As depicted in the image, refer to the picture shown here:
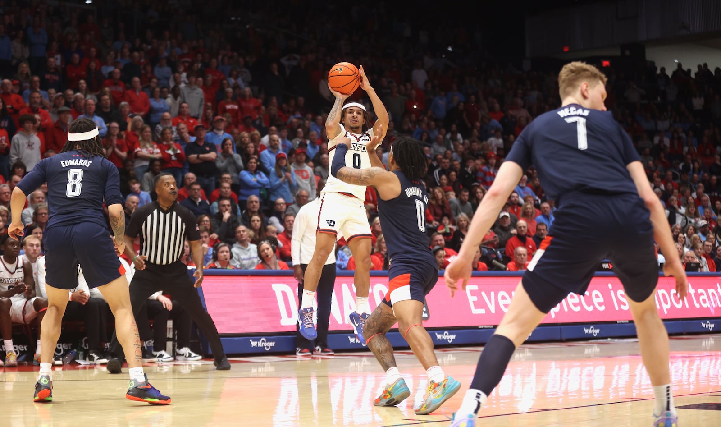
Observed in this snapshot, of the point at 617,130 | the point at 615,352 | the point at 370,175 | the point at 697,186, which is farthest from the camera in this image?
the point at 697,186

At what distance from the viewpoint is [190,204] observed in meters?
13.2

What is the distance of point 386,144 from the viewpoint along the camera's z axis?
62.0 feet

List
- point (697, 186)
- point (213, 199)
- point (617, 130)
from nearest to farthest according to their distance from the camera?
point (617, 130)
point (213, 199)
point (697, 186)

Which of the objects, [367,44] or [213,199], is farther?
[367,44]

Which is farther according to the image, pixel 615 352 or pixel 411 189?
pixel 615 352

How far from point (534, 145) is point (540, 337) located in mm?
9455

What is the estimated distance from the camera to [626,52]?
27.1 metres

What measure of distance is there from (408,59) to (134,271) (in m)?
15.6

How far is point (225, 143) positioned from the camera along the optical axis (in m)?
14.6

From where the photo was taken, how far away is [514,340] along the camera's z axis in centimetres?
402

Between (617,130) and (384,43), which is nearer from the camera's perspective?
(617,130)

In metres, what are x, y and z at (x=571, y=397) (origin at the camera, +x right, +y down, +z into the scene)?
(1.71, 1.49, 6.25)

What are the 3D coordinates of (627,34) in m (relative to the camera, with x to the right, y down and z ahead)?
(8.97, -6.02, 25.97)

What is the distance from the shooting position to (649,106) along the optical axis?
26.2m

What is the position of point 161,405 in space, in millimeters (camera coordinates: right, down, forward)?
(-1541, 1487, 5988)

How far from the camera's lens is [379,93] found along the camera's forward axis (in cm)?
2098

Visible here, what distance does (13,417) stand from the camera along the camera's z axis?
530 centimetres

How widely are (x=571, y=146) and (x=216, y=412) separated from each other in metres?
3.12

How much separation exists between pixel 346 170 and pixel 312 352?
5295 millimetres

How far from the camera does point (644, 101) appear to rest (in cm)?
2725

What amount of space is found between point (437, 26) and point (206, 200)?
49.6ft

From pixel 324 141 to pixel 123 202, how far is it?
6030 millimetres
